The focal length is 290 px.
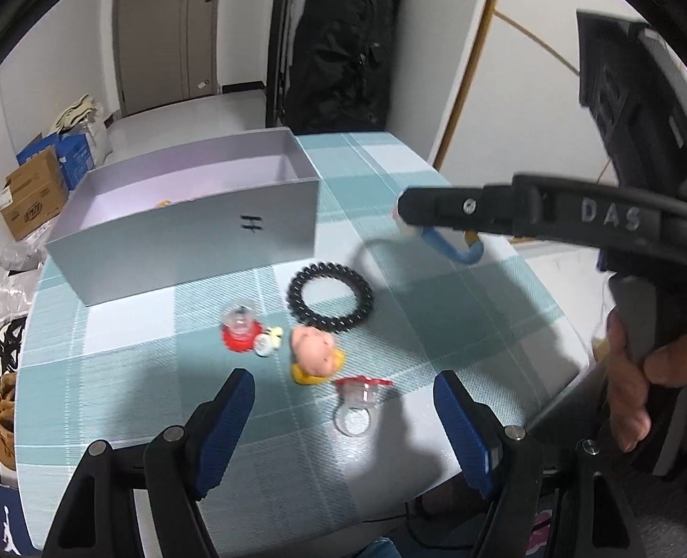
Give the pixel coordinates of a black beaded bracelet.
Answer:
(330, 295)

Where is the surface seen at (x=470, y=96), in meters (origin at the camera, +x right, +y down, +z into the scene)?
(0.201, -0.297, 0.363)

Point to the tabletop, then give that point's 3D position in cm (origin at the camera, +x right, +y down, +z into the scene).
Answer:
(461,311), at (8.2, 2.1, 18.8)

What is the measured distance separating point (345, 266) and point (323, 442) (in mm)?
118

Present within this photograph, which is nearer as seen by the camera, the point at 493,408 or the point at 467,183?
the point at 493,408

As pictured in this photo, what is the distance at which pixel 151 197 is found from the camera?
20.5 cm

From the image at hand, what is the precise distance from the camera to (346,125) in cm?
48.2

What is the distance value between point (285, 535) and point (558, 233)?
0.511 ft

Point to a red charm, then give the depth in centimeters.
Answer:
(241, 332), 14.6 centimeters

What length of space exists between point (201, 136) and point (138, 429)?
62.94 inches

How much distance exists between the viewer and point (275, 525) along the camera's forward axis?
91 mm

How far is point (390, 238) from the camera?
229mm

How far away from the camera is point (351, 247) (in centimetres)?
21.6

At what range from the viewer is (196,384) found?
13.3 centimetres

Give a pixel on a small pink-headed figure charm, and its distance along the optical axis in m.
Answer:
(316, 354), 0.134 m

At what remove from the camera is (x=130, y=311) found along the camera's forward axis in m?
0.154

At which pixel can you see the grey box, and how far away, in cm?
(193, 245), 15.7 cm

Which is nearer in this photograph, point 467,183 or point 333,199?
point 333,199

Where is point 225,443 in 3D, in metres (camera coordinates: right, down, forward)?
(-0.036, 0.049, 0.073)

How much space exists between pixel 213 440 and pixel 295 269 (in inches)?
5.49

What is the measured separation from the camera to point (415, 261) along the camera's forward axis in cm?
21.5

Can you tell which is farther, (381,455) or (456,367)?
(456,367)
